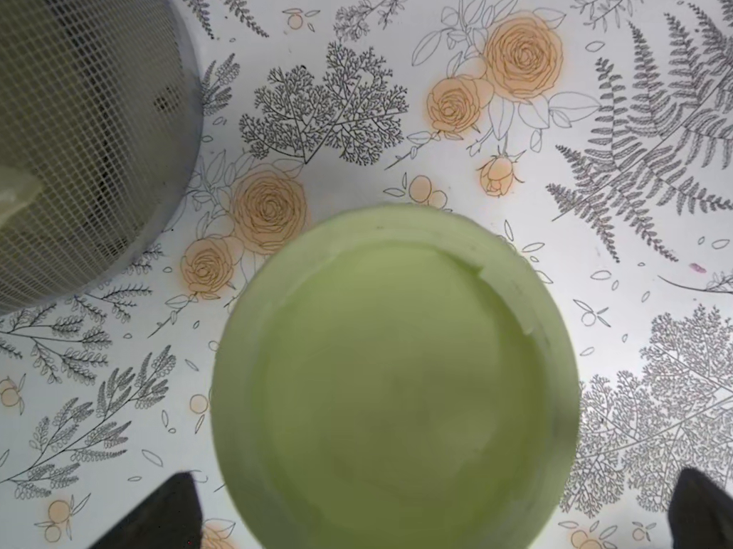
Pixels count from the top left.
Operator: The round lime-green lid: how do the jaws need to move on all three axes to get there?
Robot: left 8 millimeters, up 6 millimeters and forward 16 millimeters
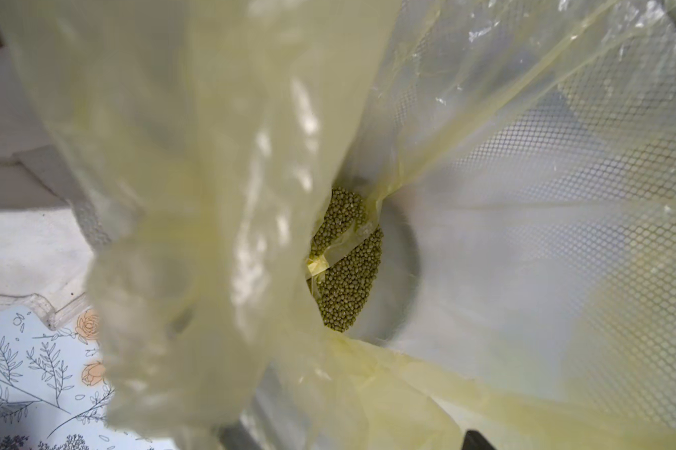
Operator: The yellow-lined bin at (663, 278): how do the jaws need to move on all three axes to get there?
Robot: right 158 millimeters, up 4 millimeters and forward 78 millimeters
